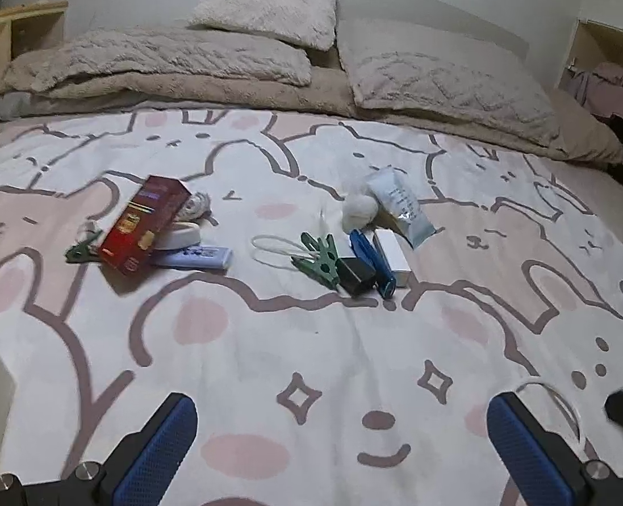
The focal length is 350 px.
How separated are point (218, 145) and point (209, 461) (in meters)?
0.447

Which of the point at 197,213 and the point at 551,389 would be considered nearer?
the point at 551,389

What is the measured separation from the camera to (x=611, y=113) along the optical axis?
0.875m

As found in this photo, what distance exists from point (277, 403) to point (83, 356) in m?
0.143

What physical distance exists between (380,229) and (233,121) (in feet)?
1.208

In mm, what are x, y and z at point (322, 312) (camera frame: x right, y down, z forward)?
(8, 45, 261)

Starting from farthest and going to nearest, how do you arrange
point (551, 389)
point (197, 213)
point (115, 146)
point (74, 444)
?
point (115, 146)
point (197, 213)
point (551, 389)
point (74, 444)

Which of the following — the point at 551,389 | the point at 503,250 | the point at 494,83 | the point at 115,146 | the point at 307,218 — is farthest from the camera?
the point at 494,83

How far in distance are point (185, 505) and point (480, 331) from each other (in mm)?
259

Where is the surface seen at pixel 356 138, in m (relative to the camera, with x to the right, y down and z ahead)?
(0.079, -0.209, 0.606)

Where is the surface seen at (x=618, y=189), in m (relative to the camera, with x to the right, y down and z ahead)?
(0.982, -0.251, 0.800)

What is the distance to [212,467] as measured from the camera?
0.157 metres

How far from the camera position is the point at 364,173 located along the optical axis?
48.8 centimetres

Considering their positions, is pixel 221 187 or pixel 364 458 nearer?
pixel 364 458

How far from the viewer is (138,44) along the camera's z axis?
2.020 feet

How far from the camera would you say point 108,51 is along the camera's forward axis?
23.11 inches

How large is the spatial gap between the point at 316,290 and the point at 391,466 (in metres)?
0.150

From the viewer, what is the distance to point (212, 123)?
0.576 metres

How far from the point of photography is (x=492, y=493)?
15.2 cm

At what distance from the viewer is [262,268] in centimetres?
29.3

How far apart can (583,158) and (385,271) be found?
105.0 cm

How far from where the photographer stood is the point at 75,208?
34.8 centimetres
